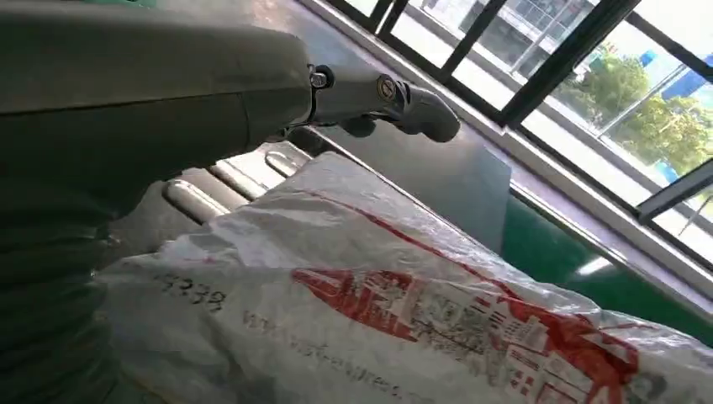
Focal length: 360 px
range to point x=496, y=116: 242 centimetres
